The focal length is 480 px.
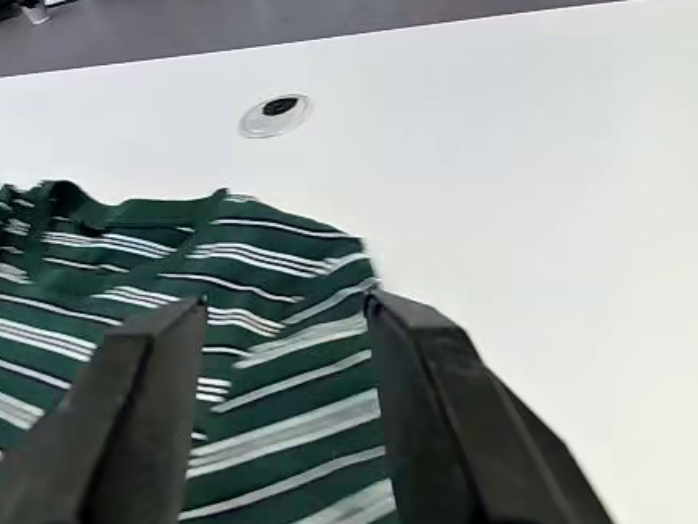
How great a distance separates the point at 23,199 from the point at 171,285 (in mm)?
181

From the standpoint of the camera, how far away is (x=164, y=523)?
7.1 centimetres

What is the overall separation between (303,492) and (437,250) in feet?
0.426

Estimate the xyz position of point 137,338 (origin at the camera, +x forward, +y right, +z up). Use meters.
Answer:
(0.072, -0.033, -0.012)

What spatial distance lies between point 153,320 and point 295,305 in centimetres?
15.1

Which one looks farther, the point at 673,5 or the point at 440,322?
the point at 673,5

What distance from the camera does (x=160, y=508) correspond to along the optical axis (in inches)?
2.71

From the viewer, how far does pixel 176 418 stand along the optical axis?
78 millimetres

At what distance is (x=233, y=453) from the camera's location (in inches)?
7.16

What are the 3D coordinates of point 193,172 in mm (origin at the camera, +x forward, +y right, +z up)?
(351, -116, 67)

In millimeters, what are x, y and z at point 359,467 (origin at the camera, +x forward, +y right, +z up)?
(168, 3, -70)

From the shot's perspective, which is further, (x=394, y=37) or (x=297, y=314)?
(x=394, y=37)

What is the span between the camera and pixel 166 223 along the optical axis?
289 mm

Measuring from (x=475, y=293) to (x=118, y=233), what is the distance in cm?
21.6

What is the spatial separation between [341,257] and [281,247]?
0.034m

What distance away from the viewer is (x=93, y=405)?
0.061 meters

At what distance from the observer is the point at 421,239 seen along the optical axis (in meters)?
0.253

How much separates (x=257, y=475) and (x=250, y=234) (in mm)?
129

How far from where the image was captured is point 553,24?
380 mm

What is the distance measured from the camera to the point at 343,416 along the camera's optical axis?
0.182 metres

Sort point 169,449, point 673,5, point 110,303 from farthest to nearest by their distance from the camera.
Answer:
point 673,5
point 110,303
point 169,449

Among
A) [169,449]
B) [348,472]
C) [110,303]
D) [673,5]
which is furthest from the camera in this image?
[673,5]

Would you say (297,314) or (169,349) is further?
(297,314)
